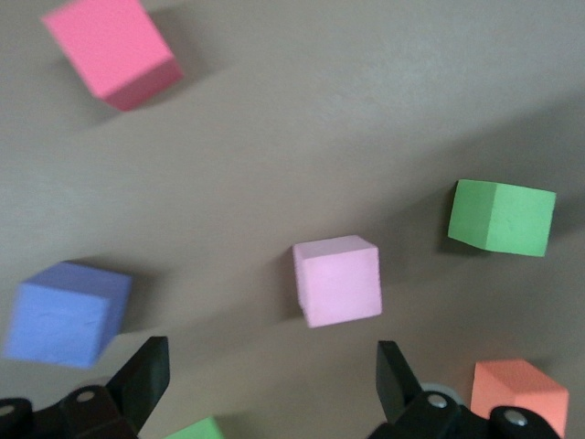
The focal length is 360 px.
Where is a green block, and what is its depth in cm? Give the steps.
Location: (501, 215)
Opposite edges: (495, 251), (506, 184)
Apparent size = √((506 − 495)² + (251 − 184)²) = 68 px
True size ≈ 6.1 cm
Distance = focal length × true size ÷ apparent size = 360 × 6.1 ÷ 68 = 32.3 cm
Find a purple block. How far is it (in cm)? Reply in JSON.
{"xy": [65, 314], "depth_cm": 26.2}
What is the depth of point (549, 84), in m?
0.362
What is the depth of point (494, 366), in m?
0.386
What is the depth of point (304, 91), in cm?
32.5
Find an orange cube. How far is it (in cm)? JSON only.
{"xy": [519, 394], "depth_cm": 33.1}
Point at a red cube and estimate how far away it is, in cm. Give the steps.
Location: (111, 47)
Opposite edges: (76, 71), (152, 21)
Apparent size = √((152 − 76)² + (71 − 21)²) = 91 px
True size ≈ 6.2 cm
Distance = focal length × true size ÷ apparent size = 360 × 6.2 ÷ 91 = 24.5 cm
